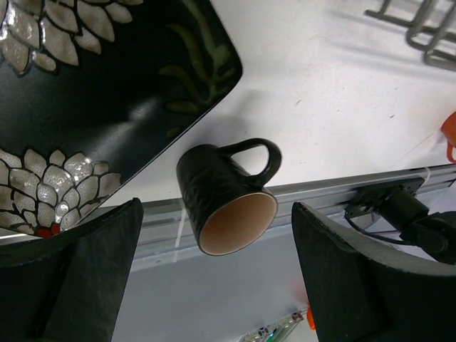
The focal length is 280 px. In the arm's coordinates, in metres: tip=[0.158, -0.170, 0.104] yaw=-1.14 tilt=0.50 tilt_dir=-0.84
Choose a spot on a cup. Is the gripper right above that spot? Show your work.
Cup: at (233, 197)
Spot straight below the gripper: (168, 130)
Offset right in the image ≈ 0.024 m
Offset up in the image ≈ -0.027 m
Image right, in the arm's axes = (cos(yaw), sin(yaw)) = (cos(-1.14), sin(-1.14)) = (0.418, -0.909)
Image up, in the arm's axes = (-sin(yaw), cos(yaw)) = (0.909, 0.418)
Move = offset right × image right + offset up × image up = 0.024 × (0.418, -0.909) + (-0.027) × (0.909, 0.418) = (-0.015, -0.033) m
Goal = tip + move = (0.158, -0.170) + (-0.015, -0.033) = (0.143, -0.203) m
Length of the move = √((-0.015)² + (-0.033)²) = 0.036 m
Lined up (within 0.02 m)? 0.036 ≥ 0.02, so no
